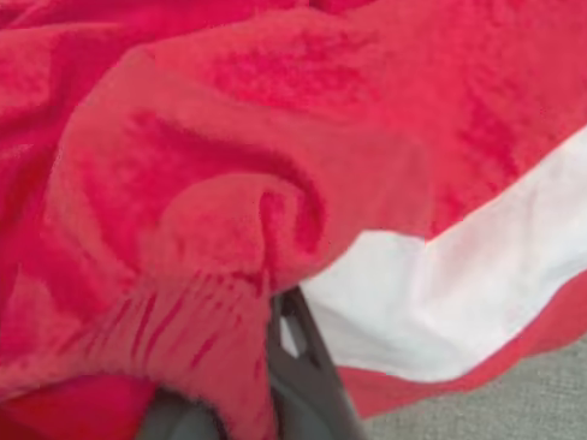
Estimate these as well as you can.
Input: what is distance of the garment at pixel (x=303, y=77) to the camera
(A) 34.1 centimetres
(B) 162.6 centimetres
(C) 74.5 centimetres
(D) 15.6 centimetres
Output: (D) 15.6 centimetres
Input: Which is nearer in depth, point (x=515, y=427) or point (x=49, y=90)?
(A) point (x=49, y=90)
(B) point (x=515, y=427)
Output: (A) point (x=49, y=90)
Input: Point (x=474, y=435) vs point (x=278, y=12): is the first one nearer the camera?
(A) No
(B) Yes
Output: (A) No
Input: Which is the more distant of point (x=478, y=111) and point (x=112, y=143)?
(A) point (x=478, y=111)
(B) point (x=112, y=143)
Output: (A) point (x=478, y=111)
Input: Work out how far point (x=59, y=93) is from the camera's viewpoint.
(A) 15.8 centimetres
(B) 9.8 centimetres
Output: (A) 15.8 centimetres
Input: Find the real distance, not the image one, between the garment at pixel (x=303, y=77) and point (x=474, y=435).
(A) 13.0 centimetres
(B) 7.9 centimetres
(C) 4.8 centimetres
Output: (A) 13.0 centimetres
